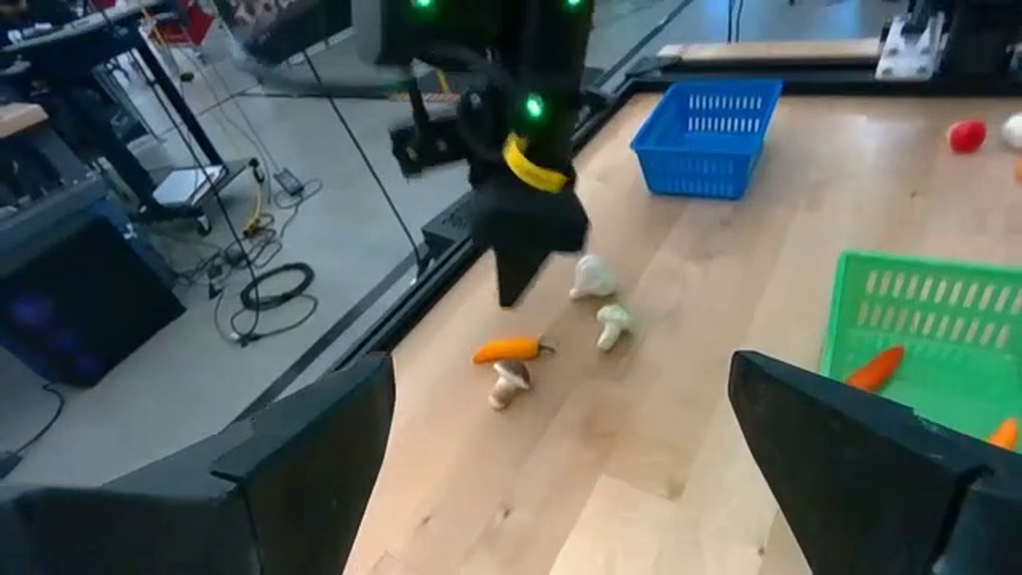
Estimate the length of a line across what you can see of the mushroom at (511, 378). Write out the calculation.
Real span ≈ 3.0 cm
Opposite edges: (508, 405), (514, 362)
Apparent span = √((514 − 508)² + (405 − 362)²) = 43 px
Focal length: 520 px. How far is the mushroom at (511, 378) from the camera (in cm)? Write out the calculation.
Distance = focal length × real span ÷ apparent span = 520 × 3.0 ÷ 43 = 36.3 cm
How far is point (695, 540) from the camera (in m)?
0.273
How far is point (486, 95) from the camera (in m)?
0.295
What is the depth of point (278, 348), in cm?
187.4
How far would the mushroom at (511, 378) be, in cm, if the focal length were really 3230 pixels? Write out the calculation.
Distance = focal length × real span ÷ apparent span = 3230 × 3.0 ÷ 43 = 225.3 cm
